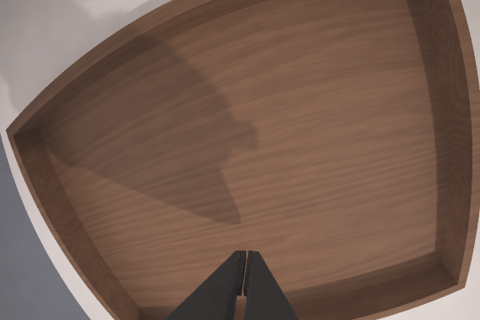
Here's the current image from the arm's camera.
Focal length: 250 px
> End effector frame, image vertical: up or down toward the tray @ (x=267, y=151)?
up
> How far in front of the end effector tip, along its axis, is the point at (x=131, y=226)? Use cm. Roughly is fine.
2
> whats the distance to the point at (x=357, y=24) from the gripper fingers
Use cm. Roughly is fine.
11
